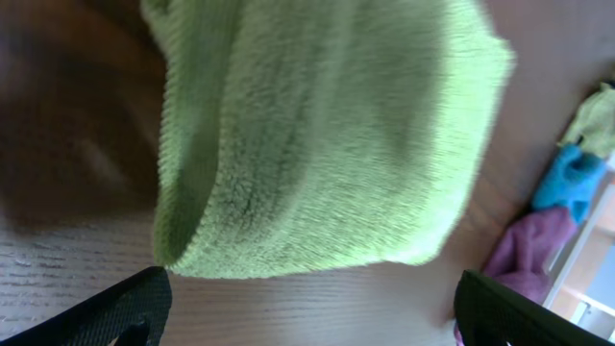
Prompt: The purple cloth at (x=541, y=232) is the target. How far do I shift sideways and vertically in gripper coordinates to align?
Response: 0.294 m to the right / 0.167 m down.

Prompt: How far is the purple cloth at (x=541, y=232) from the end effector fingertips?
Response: 0.420 m.

